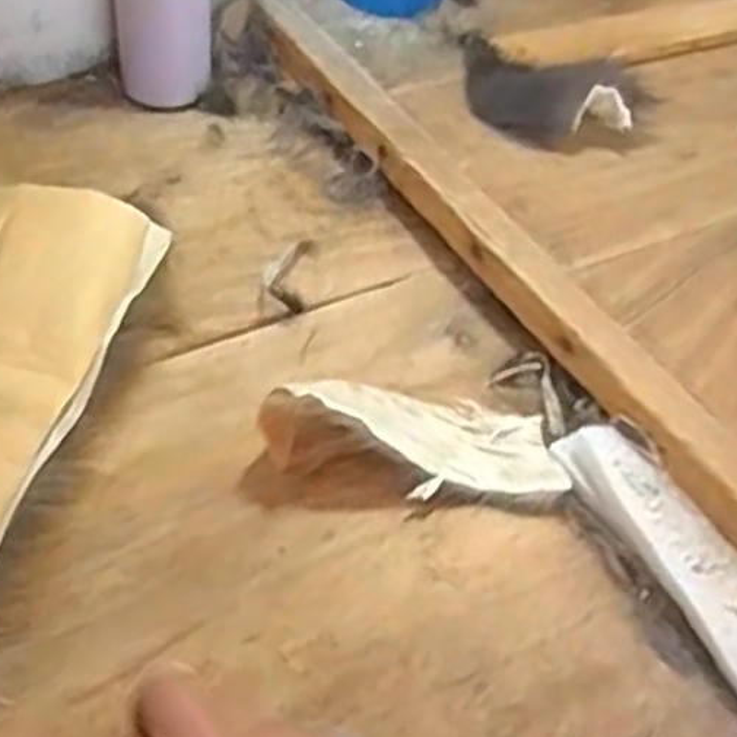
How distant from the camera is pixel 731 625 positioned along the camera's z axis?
0.452m

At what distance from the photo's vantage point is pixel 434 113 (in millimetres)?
641

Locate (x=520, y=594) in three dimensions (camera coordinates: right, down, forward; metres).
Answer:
(0.066, 0.098, 0.469)

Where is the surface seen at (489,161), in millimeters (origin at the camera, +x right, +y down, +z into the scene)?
(74, -129, 614)

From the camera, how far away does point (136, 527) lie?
1.529ft

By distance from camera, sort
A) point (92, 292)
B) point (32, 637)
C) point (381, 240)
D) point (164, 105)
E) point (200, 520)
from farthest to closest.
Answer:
point (164, 105)
point (381, 240)
point (92, 292)
point (200, 520)
point (32, 637)

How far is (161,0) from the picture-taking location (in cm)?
61.5

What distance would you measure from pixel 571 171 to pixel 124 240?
0.905 ft

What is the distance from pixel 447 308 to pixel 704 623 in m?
0.212

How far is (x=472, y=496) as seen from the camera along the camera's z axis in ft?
1.617

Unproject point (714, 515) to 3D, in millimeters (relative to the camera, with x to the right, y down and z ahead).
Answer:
(154, 64, 478)

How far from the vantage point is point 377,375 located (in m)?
0.544

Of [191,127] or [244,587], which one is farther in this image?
[191,127]

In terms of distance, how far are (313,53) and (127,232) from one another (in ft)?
0.671

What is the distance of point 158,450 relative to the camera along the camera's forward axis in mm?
494

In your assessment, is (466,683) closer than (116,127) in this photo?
Yes

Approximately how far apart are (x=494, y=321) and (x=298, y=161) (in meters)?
0.177

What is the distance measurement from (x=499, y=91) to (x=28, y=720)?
44.1 cm

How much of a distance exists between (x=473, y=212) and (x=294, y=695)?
0.283 meters

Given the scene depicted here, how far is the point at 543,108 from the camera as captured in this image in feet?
1.998

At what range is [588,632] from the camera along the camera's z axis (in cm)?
46.1

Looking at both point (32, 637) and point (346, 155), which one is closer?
point (32, 637)

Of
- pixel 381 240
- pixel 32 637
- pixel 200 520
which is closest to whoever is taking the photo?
pixel 32 637
